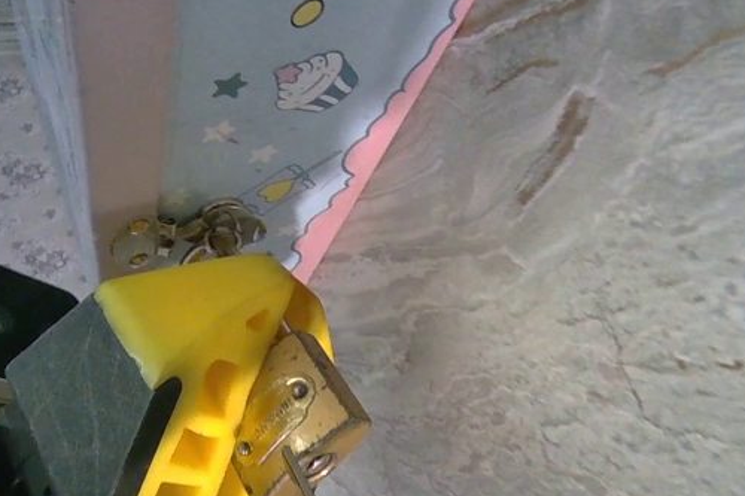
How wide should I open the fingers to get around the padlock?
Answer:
The padlock measures 3.0 centimetres across.
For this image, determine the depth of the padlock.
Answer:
The padlock appears at a camera distance of 11.6 centimetres.
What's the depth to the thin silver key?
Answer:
The camera is separated from the thin silver key by 10.9 centimetres.
